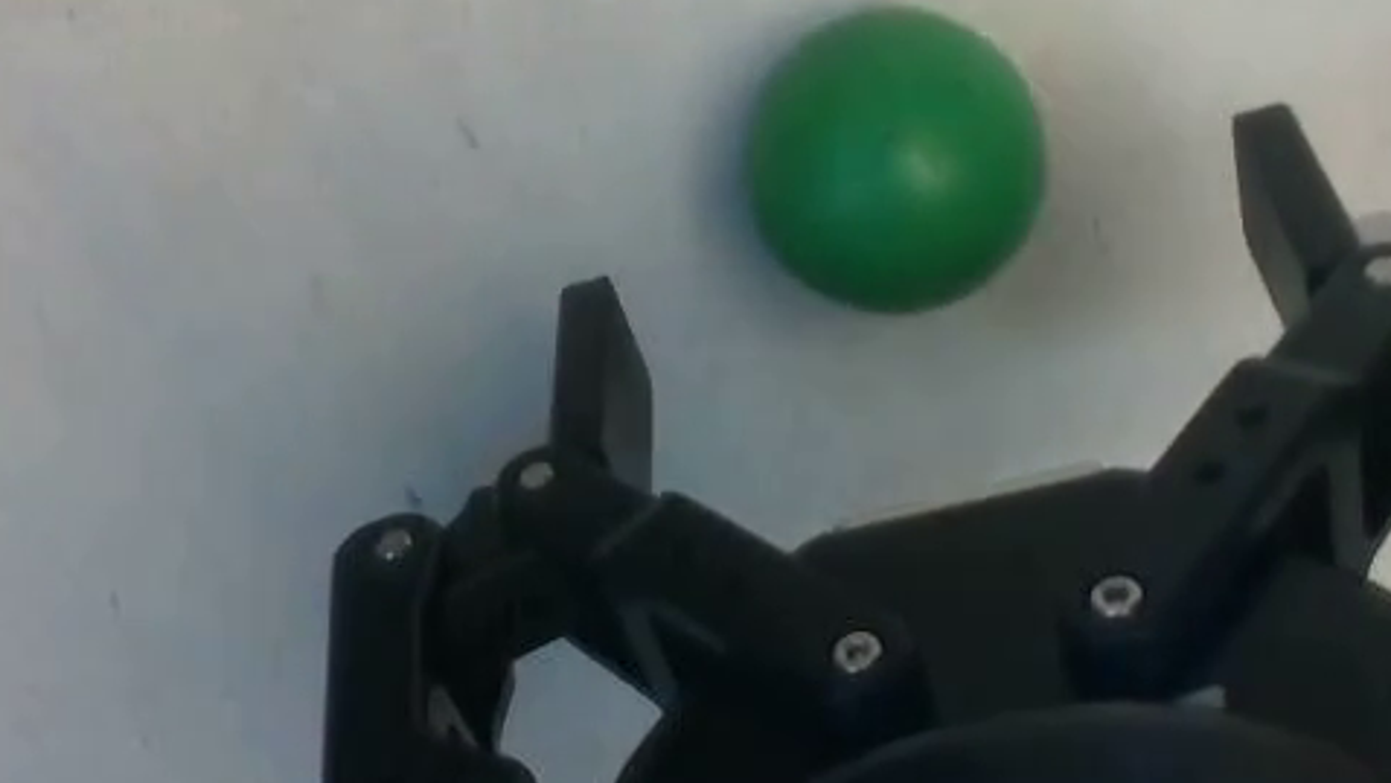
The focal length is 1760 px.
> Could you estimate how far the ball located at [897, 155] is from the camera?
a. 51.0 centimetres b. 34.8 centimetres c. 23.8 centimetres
c.
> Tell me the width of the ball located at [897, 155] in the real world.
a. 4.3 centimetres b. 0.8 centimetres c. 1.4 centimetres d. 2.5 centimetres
a.
